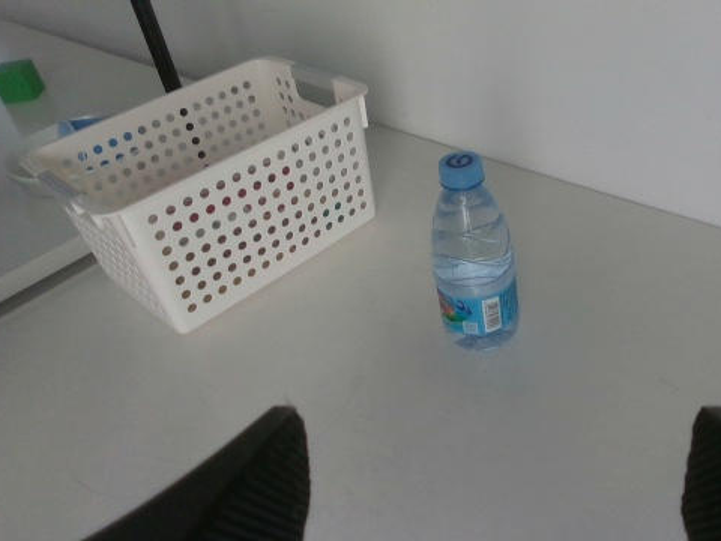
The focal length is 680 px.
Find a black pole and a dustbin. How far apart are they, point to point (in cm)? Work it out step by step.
Black pole: pixel (155, 47), depth ≈ 76.9 cm
Dustbin: pixel (209, 187), depth ≈ 54.5 cm
Gap across the image ≈ 23.3 cm
Depth gap = 76.9 - 54.5 = 22.4 cm
Total distance = √(gap across the image² + depth gap²) = √(23.3² + 22.4²) = 32.3 cm
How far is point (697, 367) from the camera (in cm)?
52.9
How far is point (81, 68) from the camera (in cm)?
114.3
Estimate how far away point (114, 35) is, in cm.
117.2
